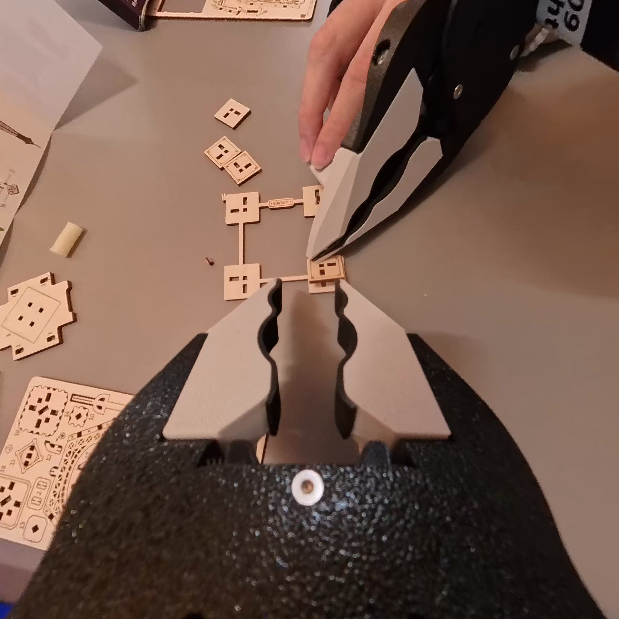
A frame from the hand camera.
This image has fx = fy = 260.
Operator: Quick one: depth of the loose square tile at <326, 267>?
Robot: 7.0 in
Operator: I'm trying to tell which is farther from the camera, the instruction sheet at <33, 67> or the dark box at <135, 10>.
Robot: the dark box
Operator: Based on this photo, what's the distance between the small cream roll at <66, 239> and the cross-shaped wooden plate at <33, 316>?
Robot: 2.4 in
